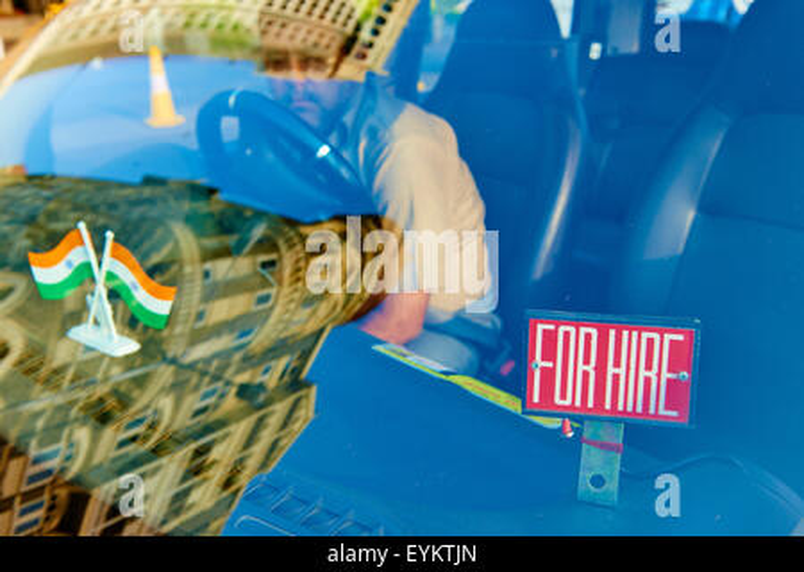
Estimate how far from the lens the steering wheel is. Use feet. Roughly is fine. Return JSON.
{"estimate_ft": 5}
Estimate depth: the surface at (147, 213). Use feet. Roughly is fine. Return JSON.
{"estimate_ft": 5}
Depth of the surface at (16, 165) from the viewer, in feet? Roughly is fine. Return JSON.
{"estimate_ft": 5}
